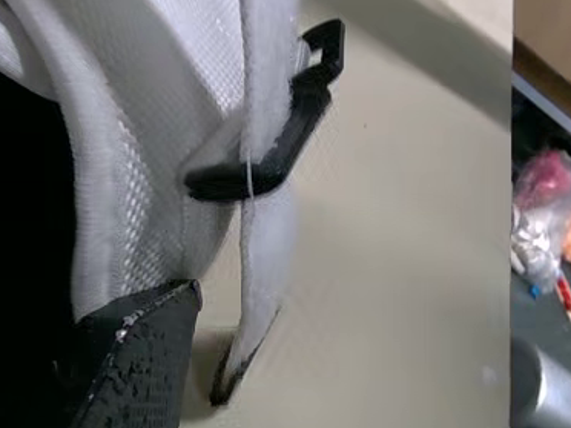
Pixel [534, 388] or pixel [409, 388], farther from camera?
pixel [534, 388]
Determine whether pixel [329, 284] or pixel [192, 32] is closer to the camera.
pixel [192, 32]
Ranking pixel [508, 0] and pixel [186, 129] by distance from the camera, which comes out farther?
pixel [508, 0]
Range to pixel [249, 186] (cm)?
9.8
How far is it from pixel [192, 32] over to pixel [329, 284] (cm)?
9.0
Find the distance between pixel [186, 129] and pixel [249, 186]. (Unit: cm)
1.7
